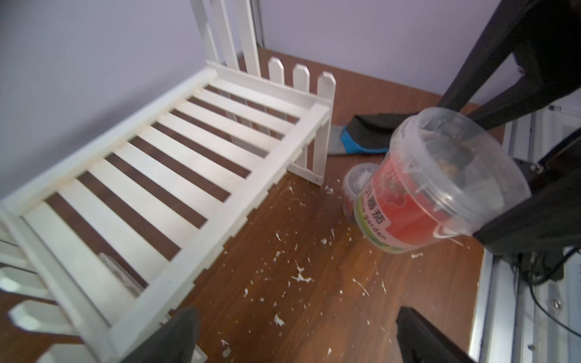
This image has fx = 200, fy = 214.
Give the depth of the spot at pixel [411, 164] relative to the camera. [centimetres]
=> Approx. 9.5 centimetres
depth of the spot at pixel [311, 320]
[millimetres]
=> Approx. 251 millimetres
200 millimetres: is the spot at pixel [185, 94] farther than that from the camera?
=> Yes
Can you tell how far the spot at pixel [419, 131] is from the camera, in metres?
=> Approx. 0.098 metres
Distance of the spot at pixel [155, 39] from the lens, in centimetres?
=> Approx. 49.0 centimetres
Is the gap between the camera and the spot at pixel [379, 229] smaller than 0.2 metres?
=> Yes
